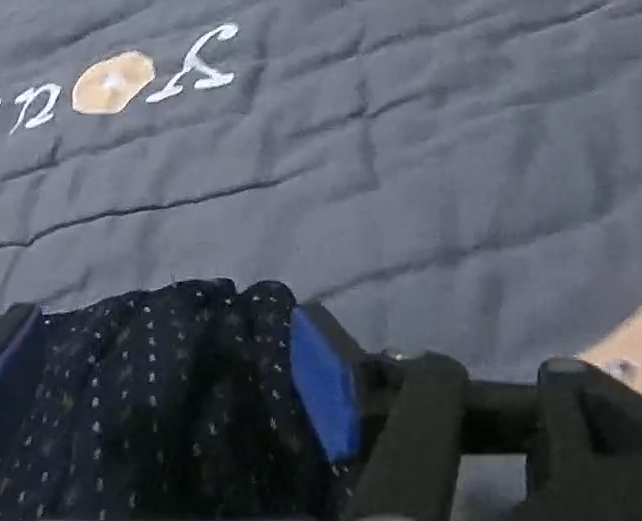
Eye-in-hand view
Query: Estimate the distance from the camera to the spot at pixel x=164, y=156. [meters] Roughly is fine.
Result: About 0.38 m.
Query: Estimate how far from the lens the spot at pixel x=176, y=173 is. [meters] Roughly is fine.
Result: It's roughly 0.37 m from the lens.
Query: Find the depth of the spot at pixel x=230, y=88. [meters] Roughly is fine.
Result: The depth is 0.41 m.
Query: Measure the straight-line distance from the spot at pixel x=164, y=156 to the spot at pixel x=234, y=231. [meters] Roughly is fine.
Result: They're about 0.08 m apart.
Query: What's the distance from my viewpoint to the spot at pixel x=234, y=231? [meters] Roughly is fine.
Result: Maybe 0.33 m.
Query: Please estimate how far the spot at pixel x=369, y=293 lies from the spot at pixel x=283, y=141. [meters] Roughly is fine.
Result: Best guess: 0.11 m.
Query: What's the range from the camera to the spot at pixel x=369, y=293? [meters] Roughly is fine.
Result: The depth is 0.29 m.
